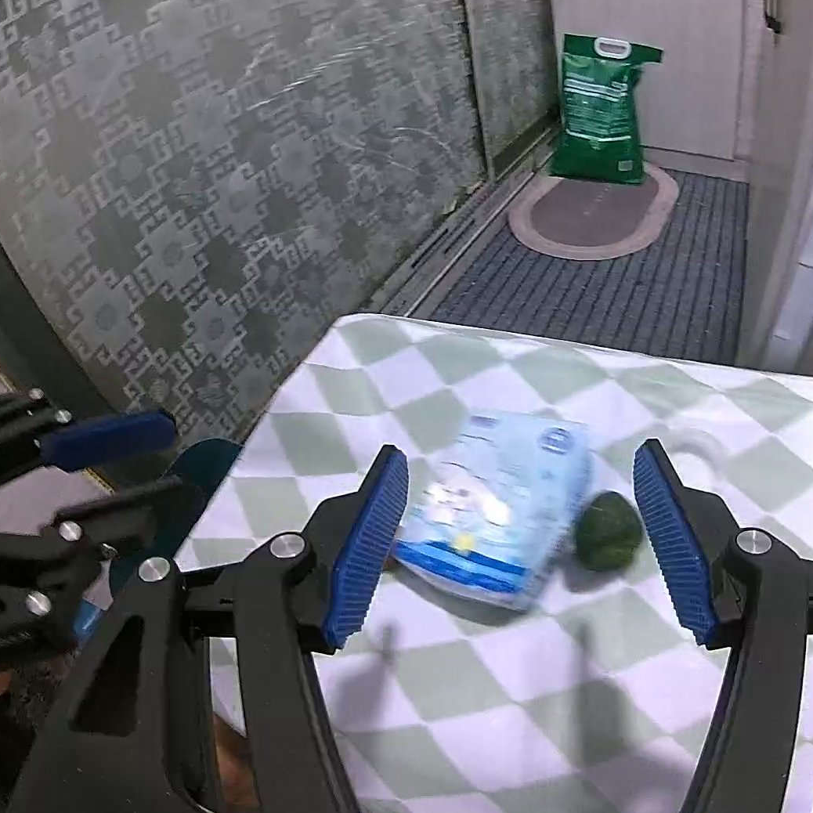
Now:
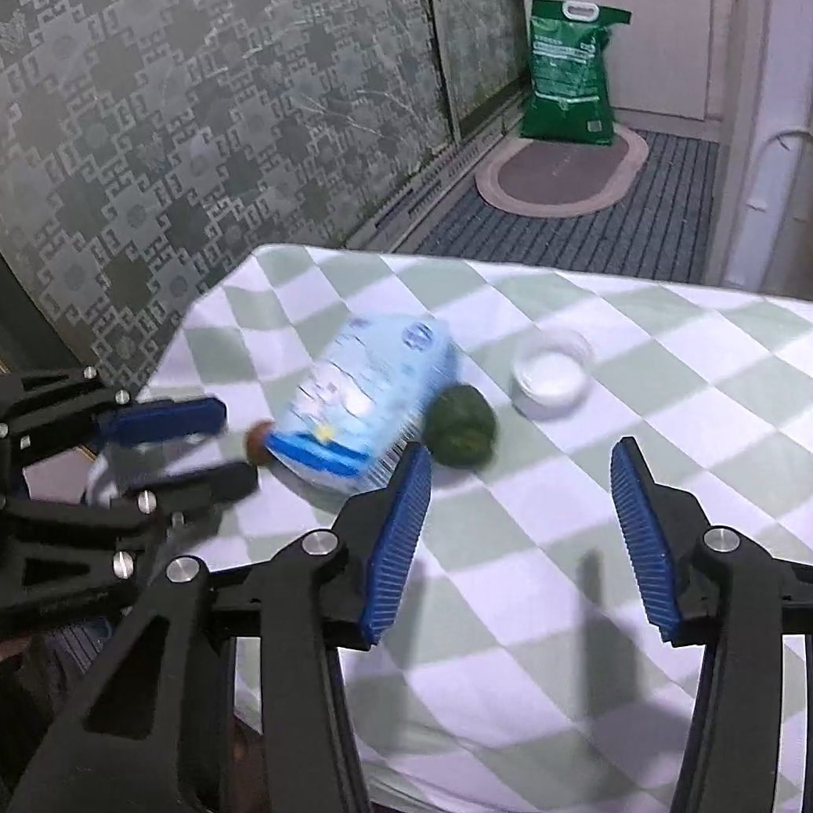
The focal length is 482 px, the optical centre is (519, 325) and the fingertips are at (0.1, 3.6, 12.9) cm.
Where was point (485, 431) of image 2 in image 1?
[635, 537]
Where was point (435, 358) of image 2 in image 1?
[576, 463]
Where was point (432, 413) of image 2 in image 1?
[585, 522]
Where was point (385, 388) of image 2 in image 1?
[525, 495]
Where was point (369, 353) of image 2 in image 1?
[501, 456]
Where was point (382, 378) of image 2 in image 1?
[520, 484]
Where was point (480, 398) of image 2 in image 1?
[631, 507]
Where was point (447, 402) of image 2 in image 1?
[601, 513]
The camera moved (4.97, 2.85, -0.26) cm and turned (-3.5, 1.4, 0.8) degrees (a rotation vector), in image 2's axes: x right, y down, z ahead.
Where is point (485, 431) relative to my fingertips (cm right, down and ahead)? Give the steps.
In image 1: (635, 537)
Lens distortion: too large to triangulate
Depth ≈ 16.0 cm
Right of the camera = (x - centre x) × depth / focal length = (485 - 519) × 16.0 / 482 = -1.1 cm
Down from the camera = (y - centre y) × depth / focal length = (431 - 325) × 16.0 / 482 = 3.5 cm
Offset = (right, down, depth) - fingertips = (-1.1, 3.5, 16.0) - (0.1, 3.6, 12.9) = (-1.2, -0.1, 3.1) cm
Between the fingers? no
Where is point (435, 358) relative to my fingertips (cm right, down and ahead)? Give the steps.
In image 1: (576, 463)
Lens distortion: small
With the camera's turn undone = (576, 463) rotated by (3.5, -1.4, -0.8) degrees = (565, 431)
Shift in x = 565 - 435 = 130 px
Pixels from centre = 565 - 519 = 46 px
Depth = (focal length × move right - pixels from centre × move ahead) / shift = (482 × 4.97 - 46 × (-0.26)) / 130 = (2395.54 - (-11.96)) / 130 = 2407.5 / 130 = 18.5 cm
Right of the camera = (x - centre x) × depth / focal length = (435 - 519) × 18.5 / 482 = -3.2 cm
Down from the camera = (y - centre y) × depth / focal length = (358 - 325) × 18.5 / 482 = 1.3 cm
Offset = (right, down, depth) - fingertips = (-3.2, 1.3, 18.5) - (0.1, 3.6, 12.9) = (-3.3, -2.3, 5.6) cm
Between the fingers? no
